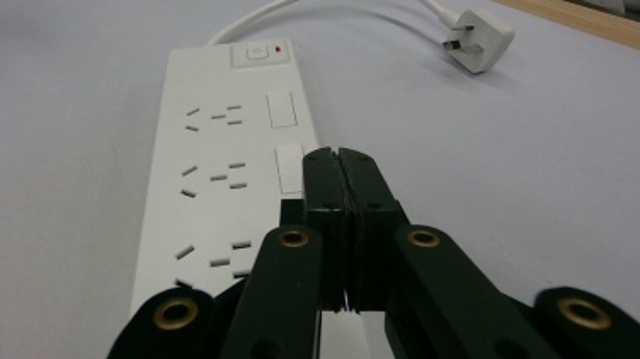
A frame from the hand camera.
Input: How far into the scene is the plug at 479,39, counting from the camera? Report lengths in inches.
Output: About 9.9 in
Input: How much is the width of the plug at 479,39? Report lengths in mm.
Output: About 35 mm
